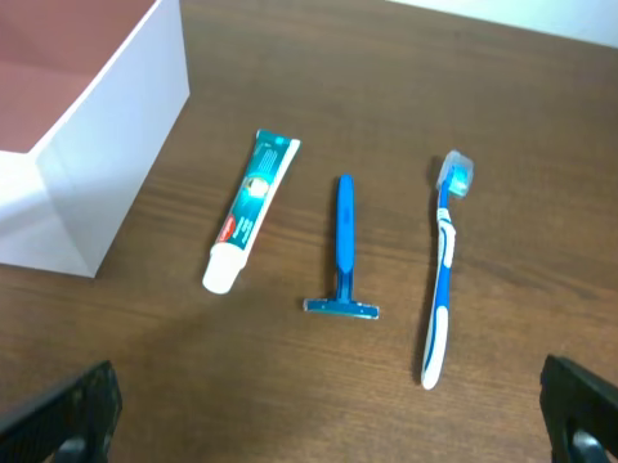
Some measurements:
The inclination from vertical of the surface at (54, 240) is 1 deg.
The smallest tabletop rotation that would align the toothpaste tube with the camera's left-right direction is 81 deg.
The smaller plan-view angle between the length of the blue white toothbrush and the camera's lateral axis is 70 deg.
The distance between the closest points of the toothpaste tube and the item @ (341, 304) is 3.9 cm.
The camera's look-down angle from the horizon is 51 deg.
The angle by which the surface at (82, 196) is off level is 88 deg.
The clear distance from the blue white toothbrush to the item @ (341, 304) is 2.8 cm.
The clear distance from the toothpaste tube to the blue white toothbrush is 10.8 cm.
